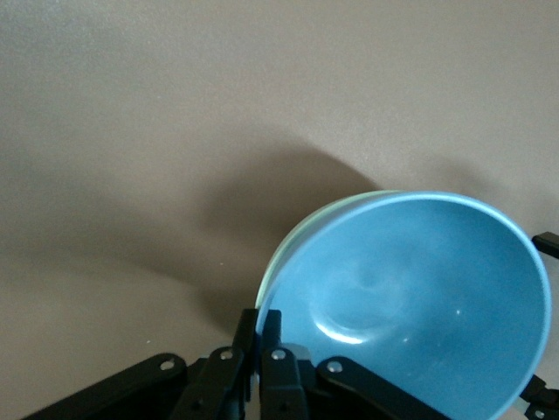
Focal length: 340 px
Are the camera and the blue bowl near [419, 306] less than 370 millimetres apart? True or false?
True.
Find the distance between the spot at [229, 339] and the spot at [170, 385]. Measure in mm. Answer in a sentence.
Taking depth into account, the spot at [229, 339] and the spot at [170, 385] are 121 millimetres apart.
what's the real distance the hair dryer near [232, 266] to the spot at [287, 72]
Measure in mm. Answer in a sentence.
This photo doesn't show any hair dryer.
How much is the distance from the spot at [283, 68] to the spot at [86, 237], in mm? Answer in a sentence.
The real-world distance between the spot at [283, 68] and the spot at [86, 237] is approximately 144 millimetres.
